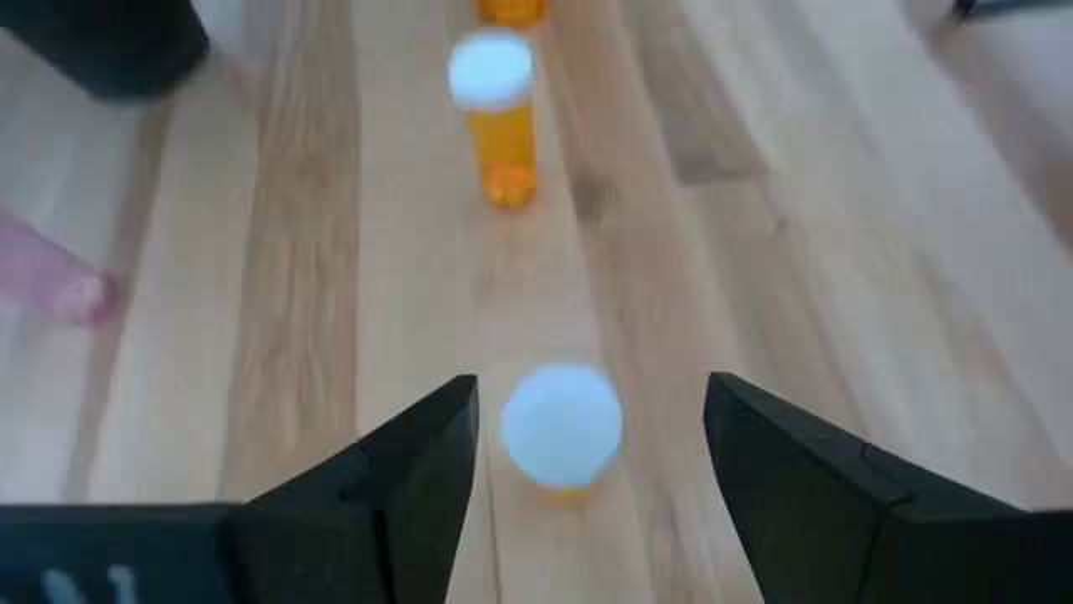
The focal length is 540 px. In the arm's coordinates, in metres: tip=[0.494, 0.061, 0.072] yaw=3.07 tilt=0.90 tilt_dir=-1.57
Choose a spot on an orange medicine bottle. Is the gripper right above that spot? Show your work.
Orange medicine bottle: at (490, 76)
Going straight down, the gripper lands at: (598, 416)
Error right in the image ≈ -0.028 m
Error up in the image ≈ 0.108 m
Image right, in the arm's axes = (cos(yaw), sin(yaw)) = (cos(3.07), sin(3.07)) = (-0.997, 0.072)
Image up, in the arm's axes = (-sin(yaw), cos(yaw)) = (-0.072, -0.997)
Move = error right × image right + error up × image up = -0.028 × (-0.997, 0.072) + 0.108 × (-0.072, -0.997) = (0.020, -0.110) m
New position = tip + move = (0.494, 0.061) + (0.020, -0.110) = (0.514, -0.049) m
Distance to move = √(0.020² + (-0.110)²) = 0.112 m
Lined up (within 0.02 m)? 0.112 ≥ 0.02, so no
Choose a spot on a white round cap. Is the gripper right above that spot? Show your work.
White round cap: at (560, 421)
Going straight down, the gripper lands at: (598, 416)
Error right in the image ≈ -0.008 m
Error up in the image ≈ -0.001 m
Image right, in the arm's axes = (cos(yaw), sin(yaw)) = (cos(3.07), sin(3.07)) = (-0.997, 0.072)
Image up, in the arm's axes = (-sin(yaw), cos(yaw)) = (-0.072, -0.997)
Move = error right × image right + error up × image up = -0.008 × (-0.997, 0.072) + (-0.001) × (-0.072, -0.997) = (0.008, 0.000) m
New position = tip + move = (0.494, 0.061) + (0.008, 0.000) = (0.502, 0.061) m
Distance to move = √(0.008² + 0.000²) = 0.008 m
Lined up (within 0.02 m)? 0.008 < 0.02, so yes
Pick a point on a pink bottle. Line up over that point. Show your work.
Pink bottle: at (46, 277)
Going straight down, the gripper lands at: (598, 416)
Error right in the image ≈ -0.192 m
Error up in the image ≈ 0.065 m
Image right, in the arm's axes = (cos(yaw), sin(yaw)) = (cos(3.07), sin(3.07)) = (-0.997, 0.072)
Image up, in the arm's axes = (-sin(yaw), cos(yaw)) = (-0.072, -0.997)
Move = error right × image right + error up × image up = -0.192 × (-0.997, 0.072) + 0.065 × (-0.072, -0.997) = (0.187, -0.079) m
New position = tip + move = (0.494, 0.061) + (0.187, -0.079) = (0.681, -0.018) m
Distance to move = √(0.187² + (-0.079)²) = 0.203 m
Lined up already (within 0.02 m)? 0.203 ≥ 0.02, so no
